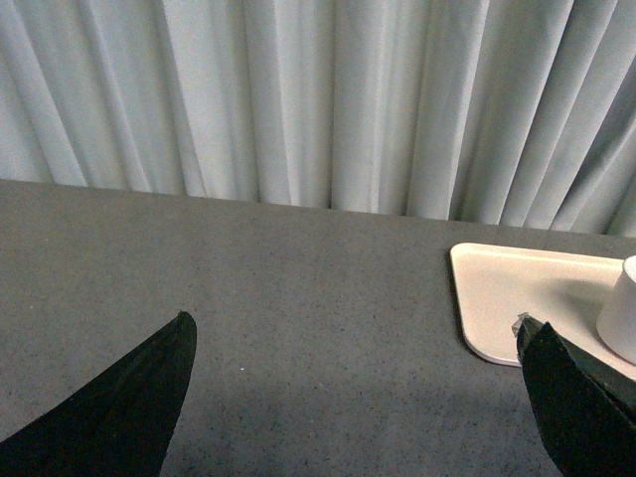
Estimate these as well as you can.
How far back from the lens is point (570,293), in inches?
19.6 in.
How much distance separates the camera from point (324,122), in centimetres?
63.4 cm.
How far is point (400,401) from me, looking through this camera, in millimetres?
356 mm.
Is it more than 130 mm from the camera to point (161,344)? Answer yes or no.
No.
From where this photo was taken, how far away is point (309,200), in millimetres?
718 mm.
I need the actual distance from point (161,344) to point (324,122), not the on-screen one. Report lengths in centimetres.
59.3 cm.
